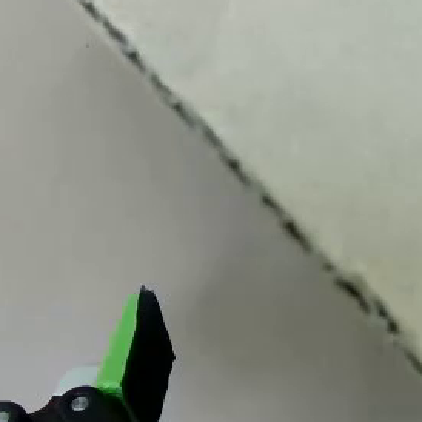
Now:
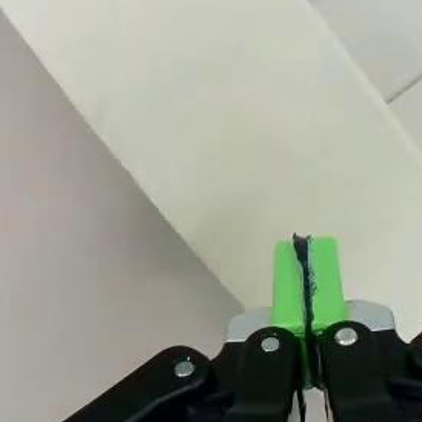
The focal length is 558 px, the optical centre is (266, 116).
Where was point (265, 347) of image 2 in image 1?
on the gripper
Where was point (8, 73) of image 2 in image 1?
[66, 185]
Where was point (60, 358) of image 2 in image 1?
out of view
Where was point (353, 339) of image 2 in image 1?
on the gripper
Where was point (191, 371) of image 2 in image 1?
on the gripper
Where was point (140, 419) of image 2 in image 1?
on the gripper
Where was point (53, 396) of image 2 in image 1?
out of view
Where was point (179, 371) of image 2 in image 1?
on the gripper
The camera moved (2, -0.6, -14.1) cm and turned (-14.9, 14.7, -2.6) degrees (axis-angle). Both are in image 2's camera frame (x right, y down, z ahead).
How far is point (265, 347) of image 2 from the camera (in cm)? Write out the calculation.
Match in image 1: it moves with the camera, so can't triangulate
Depth by eye: about 10.2 cm
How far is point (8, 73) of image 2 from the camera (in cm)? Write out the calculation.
Match in image 1: (66, 185)
Lens distortion: too large to triangulate
Depth by eye: about 37.9 cm
